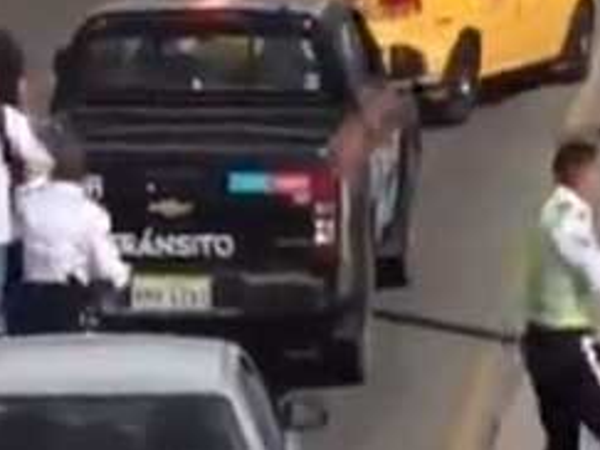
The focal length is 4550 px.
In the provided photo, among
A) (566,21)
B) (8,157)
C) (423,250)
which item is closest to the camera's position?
(8,157)

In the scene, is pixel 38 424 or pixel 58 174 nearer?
pixel 38 424

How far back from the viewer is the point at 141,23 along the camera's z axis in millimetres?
22928

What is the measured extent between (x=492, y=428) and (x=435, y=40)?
327 inches

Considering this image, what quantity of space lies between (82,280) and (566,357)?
264 cm

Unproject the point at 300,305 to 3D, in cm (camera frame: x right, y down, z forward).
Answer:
(0, 38, 2148)

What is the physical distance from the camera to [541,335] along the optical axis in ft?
58.5

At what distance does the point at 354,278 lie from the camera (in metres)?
21.7

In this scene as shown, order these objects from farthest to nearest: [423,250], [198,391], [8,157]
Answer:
1. [423,250]
2. [8,157]
3. [198,391]

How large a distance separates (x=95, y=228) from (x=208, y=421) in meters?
4.06

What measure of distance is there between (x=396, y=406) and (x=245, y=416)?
21.5 ft

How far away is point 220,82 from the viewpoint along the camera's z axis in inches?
892

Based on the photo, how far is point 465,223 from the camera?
87.6ft

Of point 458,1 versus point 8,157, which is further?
point 458,1

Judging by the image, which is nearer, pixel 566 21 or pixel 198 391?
pixel 198 391

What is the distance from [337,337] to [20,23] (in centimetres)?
1475

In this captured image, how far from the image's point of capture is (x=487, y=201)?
2737 cm

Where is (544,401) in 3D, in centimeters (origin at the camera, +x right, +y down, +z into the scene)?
(97, 70, 1798)

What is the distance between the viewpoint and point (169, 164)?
70.5 feet

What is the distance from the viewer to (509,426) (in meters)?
21.5

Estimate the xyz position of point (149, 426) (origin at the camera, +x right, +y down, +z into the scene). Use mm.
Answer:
(-511, 683, 15445)

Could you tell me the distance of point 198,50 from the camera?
74.7ft

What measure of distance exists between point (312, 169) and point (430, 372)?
173cm
